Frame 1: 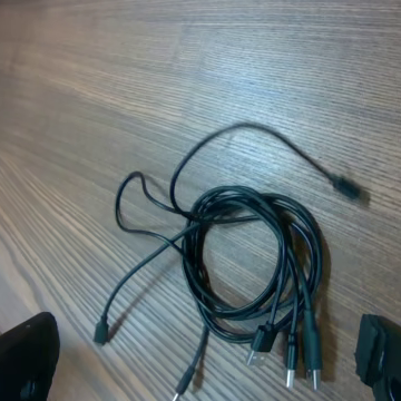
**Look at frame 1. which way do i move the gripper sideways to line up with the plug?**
Right

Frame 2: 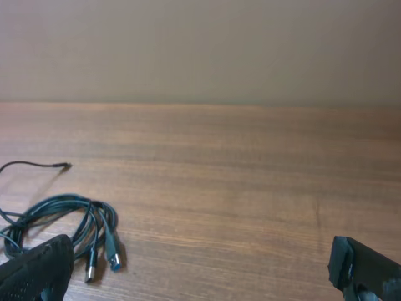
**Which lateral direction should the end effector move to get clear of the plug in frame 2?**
Right

